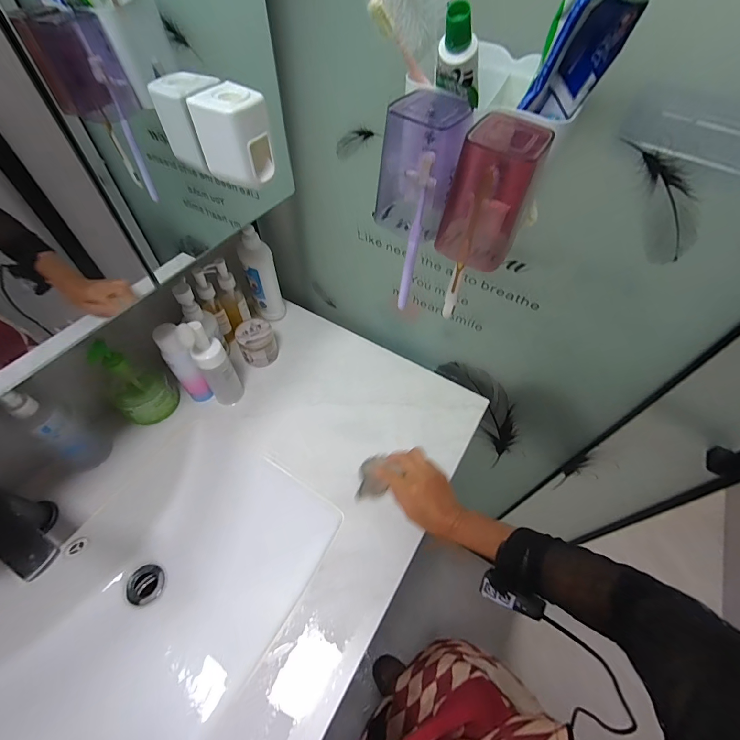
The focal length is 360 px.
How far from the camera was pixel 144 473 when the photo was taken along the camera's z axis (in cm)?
60.7

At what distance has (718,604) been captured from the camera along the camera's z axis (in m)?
1.24

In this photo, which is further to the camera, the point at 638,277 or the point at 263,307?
the point at 263,307

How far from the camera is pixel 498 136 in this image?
0.887 feet

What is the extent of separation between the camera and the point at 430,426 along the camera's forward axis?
61.1 centimetres

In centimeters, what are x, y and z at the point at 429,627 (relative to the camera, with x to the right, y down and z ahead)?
(19.1, 82.5, 116.3)

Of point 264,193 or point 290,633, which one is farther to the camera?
point 264,193

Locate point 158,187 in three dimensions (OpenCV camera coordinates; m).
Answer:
(-0.450, -0.388, 0.772)

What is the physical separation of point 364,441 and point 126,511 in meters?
0.40

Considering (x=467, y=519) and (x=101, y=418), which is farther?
(x=101, y=418)

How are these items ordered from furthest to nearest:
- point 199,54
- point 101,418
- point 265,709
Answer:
point 101,418
point 199,54
point 265,709

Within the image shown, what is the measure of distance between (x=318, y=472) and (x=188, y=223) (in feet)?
2.13

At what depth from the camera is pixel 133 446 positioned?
0.60m

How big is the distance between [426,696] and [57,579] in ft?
1.87

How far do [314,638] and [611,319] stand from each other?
55.6cm

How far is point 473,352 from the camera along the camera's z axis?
2.073 ft

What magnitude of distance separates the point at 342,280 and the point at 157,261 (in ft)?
2.18

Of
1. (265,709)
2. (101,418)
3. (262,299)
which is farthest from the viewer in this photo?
(262,299)

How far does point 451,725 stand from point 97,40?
938 millimetres

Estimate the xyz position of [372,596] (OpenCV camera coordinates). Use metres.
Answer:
(0.003, 0.301, 0.481)

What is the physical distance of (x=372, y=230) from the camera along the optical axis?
553mm

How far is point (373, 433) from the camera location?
61.4 cm

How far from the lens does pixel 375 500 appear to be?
54.2 centimetres
